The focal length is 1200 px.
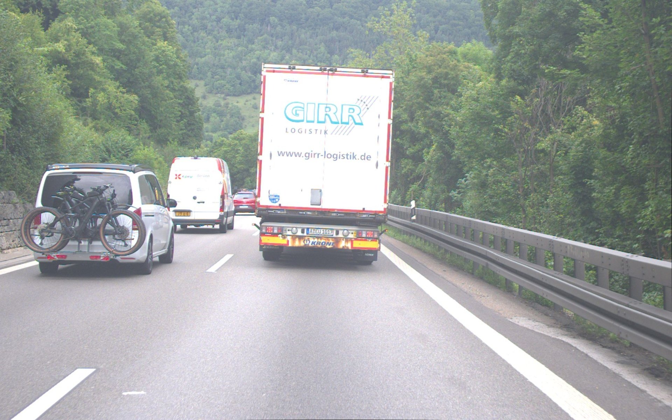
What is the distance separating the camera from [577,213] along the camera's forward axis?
35.1 m

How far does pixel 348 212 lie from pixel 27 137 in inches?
415

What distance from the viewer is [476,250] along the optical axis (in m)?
23.0

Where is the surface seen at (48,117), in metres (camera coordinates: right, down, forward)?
(-7.16, -2.21, 30.06)

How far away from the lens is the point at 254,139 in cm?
2219

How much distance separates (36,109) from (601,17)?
13836mm

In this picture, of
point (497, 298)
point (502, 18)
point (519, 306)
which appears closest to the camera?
point (519, 306)

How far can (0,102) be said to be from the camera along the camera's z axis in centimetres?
2537

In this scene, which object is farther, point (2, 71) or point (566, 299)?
point (2, 71)

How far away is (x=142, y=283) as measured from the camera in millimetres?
18821

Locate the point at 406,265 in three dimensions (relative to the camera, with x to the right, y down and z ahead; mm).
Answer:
(1585, 1292, 25975)

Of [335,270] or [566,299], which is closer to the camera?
[566,299]

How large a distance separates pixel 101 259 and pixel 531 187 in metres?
28.1

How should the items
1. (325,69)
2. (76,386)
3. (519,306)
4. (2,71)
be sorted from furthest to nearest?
(2,71) > (325,69) > (519,306) > (76,386)

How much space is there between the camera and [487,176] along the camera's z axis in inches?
2391

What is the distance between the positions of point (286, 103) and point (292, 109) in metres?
0.15

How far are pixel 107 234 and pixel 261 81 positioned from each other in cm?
491

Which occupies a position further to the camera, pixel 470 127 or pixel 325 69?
pixel 470 127

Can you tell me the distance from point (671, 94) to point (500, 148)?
26882mm

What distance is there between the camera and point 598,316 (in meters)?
12.5

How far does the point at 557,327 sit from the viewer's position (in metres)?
14.6

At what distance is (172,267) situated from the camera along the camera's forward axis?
2261 centimetres

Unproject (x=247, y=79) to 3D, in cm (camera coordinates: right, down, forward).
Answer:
(-160, -232, 2218)
